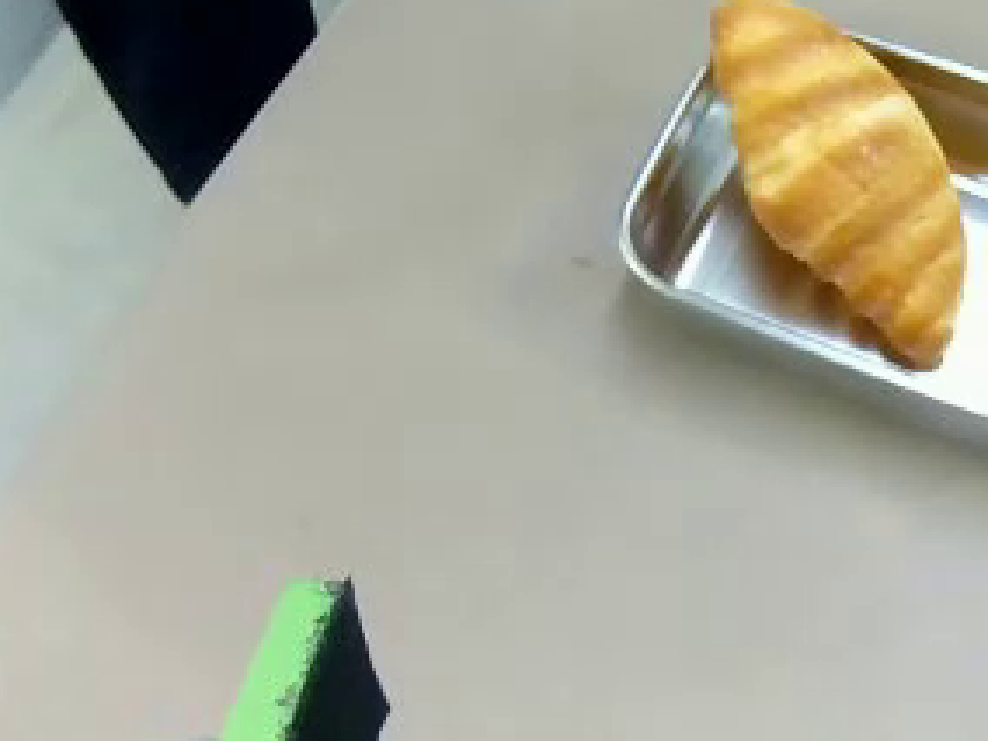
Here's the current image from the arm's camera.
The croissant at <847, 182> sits 16.7 inches from the camera.
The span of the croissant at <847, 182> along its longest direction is 4.9 inches.
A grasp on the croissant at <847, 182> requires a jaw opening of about 2.6 inches.
